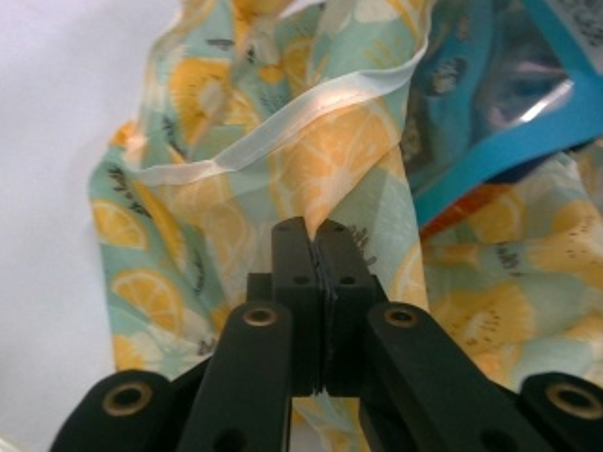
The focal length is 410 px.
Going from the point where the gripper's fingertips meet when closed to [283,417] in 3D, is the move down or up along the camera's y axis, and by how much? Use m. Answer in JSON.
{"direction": "down", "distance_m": 0.017}

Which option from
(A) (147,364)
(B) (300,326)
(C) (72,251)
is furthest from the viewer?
(C) (72,251)

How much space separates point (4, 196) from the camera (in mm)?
165

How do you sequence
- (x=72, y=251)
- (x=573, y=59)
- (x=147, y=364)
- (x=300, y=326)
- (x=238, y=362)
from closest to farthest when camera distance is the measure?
(x=238, y=362)
(x=300, y=326)
(x=573, y=59)
(x=147, y=364)
(x=72, y=251)

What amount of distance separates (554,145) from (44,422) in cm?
18.0

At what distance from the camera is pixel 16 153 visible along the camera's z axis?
17.5cm

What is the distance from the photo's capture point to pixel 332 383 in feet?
0.271

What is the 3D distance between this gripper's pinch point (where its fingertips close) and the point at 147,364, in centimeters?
7.6

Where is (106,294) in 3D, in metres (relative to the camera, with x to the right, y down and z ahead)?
(-0.081, 0.028, 0.163)

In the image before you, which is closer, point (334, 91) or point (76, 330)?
point (334, 91)

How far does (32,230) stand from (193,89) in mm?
91

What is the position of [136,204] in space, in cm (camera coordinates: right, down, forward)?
(-6.5, -0.9, 15.7)

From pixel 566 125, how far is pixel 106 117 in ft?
0.643

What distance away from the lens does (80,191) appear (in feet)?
0.592

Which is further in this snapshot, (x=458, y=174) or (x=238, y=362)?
(x=458, y=174)

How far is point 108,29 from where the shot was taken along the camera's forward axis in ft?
0.762

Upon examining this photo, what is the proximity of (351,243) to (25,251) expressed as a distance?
0.461 feet

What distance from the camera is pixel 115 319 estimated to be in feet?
0.511

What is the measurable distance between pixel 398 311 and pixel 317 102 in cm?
5.2

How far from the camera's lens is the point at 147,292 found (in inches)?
5.98

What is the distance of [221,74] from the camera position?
178 millimetres

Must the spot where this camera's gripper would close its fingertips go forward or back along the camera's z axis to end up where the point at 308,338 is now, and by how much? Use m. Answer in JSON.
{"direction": "back", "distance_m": 0.033}

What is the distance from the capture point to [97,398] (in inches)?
2.16

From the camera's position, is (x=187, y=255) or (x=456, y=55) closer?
(x=456, y=55)

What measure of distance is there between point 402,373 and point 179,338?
0.109 metres

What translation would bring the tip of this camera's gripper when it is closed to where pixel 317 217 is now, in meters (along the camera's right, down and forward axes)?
(0.004, -0.010, -0.012)

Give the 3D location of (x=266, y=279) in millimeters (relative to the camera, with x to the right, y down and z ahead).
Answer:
(-8, 12, 93)
